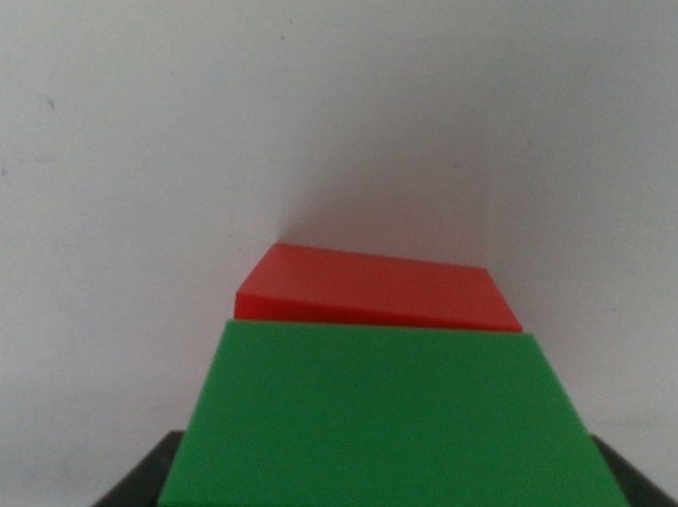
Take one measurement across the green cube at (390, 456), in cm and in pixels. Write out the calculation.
Physical size ≈ 5.0 cm
Edges: (176, 456), (599, 456)
Size in the image = 599 - 176 = 423 px
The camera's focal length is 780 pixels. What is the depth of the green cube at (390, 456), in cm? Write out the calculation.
Depth = focal length × physical size / size in the image = 780 × 5.0 / 423 = 9.2 cm
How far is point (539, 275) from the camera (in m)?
0.177
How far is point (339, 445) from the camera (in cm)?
9.0
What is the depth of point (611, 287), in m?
0.177
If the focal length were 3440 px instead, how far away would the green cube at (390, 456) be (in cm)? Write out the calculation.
Depth = focal length × physical size / size in the image = 3440 × 5.0 / 423 = 40.7 cm
